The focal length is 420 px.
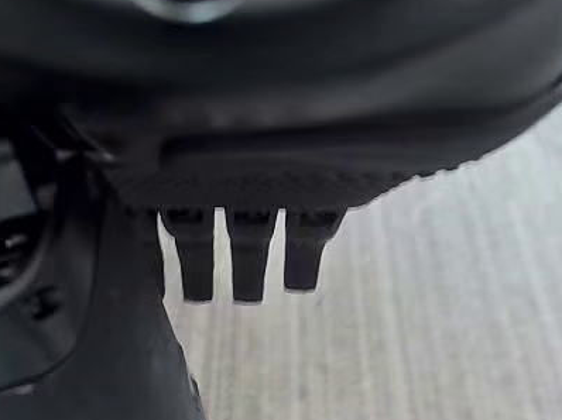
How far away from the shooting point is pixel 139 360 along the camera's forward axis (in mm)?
65

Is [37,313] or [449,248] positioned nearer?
[37,313]

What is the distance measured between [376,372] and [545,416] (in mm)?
223

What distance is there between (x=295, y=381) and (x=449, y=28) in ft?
2.061

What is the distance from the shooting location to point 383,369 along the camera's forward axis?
2.039 feet

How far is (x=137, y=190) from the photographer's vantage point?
0.067 meters

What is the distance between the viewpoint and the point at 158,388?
0.231ft

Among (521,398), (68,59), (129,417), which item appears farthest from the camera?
(521,398)

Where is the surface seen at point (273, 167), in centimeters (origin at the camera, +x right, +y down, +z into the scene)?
(-0.1, -0.6, 6.7)

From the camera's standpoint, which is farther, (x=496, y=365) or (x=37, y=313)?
(x=496, y=365)

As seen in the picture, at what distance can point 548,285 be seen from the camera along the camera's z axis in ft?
2.300

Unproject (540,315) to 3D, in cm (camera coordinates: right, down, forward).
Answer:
(38.7, 16.2, 67.0)

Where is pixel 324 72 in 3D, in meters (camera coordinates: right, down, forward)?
(0.005, -0.015, 0.052)

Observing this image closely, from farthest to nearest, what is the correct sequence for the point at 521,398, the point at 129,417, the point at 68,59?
the point at 521,398 → the point at 129,417 → the point at 68,59

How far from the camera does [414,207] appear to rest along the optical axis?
0.799 meters

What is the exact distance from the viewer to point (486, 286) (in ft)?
2.300

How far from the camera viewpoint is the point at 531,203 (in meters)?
0.795

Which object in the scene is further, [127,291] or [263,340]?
[263,340]

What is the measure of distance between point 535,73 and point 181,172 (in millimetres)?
47

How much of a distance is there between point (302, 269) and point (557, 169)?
2.729 ft

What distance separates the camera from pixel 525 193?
80.8 cm

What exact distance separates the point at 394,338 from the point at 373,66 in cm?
65.6
